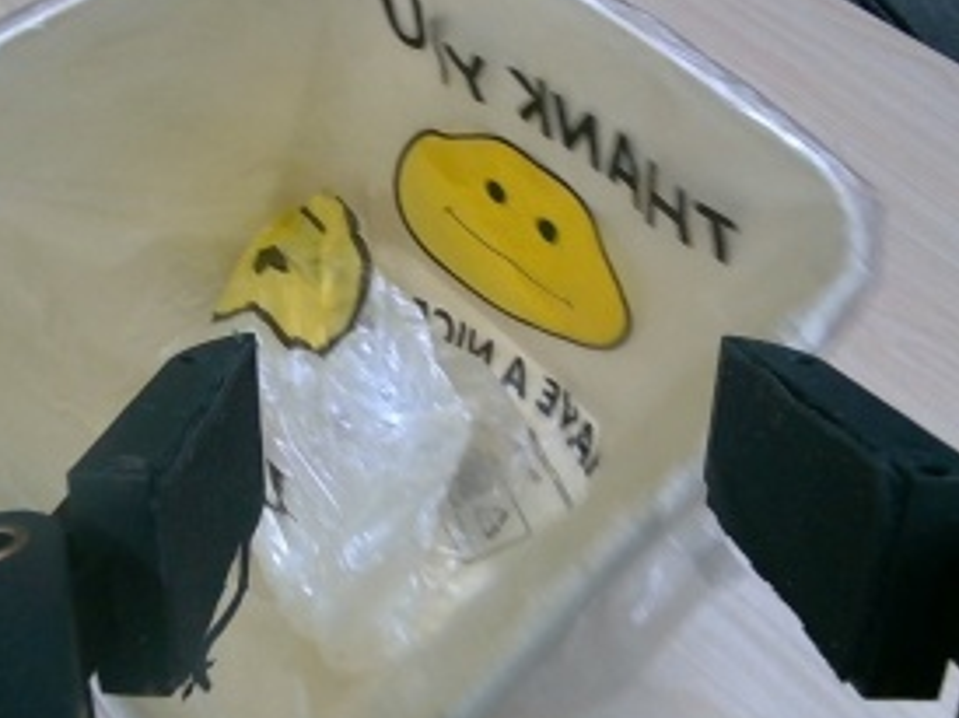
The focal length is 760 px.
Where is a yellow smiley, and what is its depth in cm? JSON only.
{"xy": [498, 222], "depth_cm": 23.4}
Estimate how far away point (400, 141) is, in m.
0.241
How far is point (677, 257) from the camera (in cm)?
18.7
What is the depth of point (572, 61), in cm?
18.2
